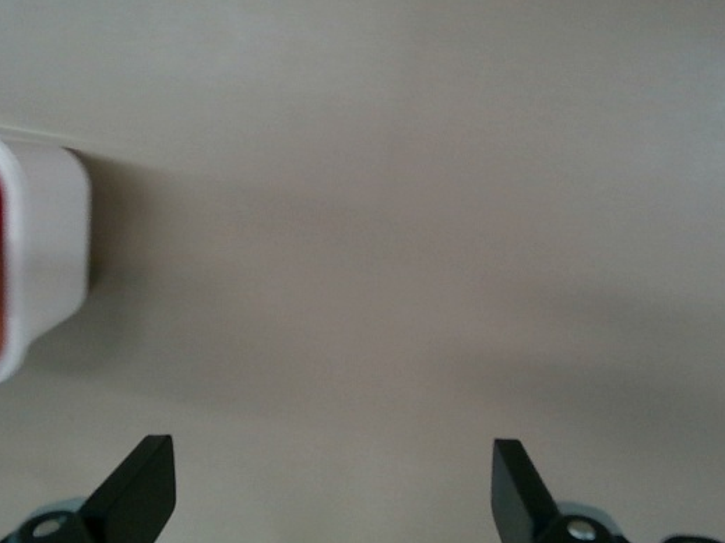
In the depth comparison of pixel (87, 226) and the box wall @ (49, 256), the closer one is the box wall @ (49, 256).
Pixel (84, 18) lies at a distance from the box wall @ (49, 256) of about 245 mm.
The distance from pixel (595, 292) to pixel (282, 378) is 349 mm.
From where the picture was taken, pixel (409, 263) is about 562 mm away.
